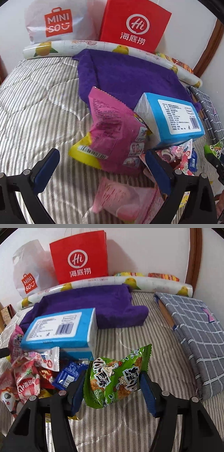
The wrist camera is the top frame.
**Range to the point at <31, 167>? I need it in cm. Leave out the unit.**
10.4

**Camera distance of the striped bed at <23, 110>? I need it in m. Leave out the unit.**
0.151

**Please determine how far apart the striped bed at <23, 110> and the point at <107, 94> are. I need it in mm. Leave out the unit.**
164

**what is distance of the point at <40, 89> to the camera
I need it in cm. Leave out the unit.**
19.1

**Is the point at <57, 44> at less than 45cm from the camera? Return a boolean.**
true

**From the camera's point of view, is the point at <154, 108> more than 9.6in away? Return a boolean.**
false

